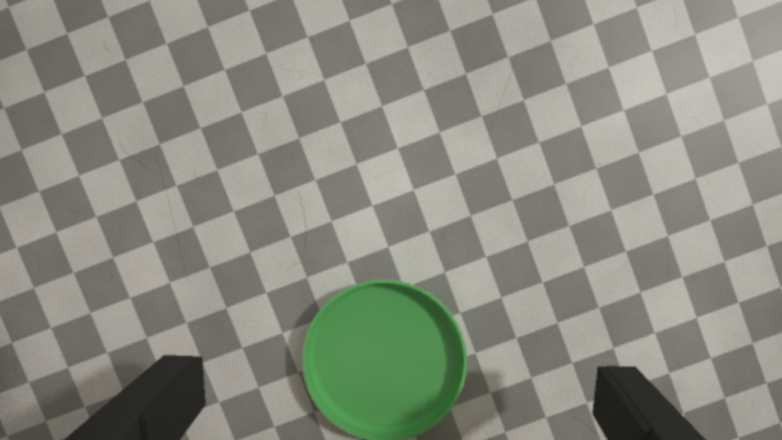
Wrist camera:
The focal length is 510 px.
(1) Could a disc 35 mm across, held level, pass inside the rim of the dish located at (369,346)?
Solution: Yep.
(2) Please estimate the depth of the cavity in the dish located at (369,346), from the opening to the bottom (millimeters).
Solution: 7
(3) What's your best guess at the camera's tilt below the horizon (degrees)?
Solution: 85
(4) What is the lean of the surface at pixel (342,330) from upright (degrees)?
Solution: 90
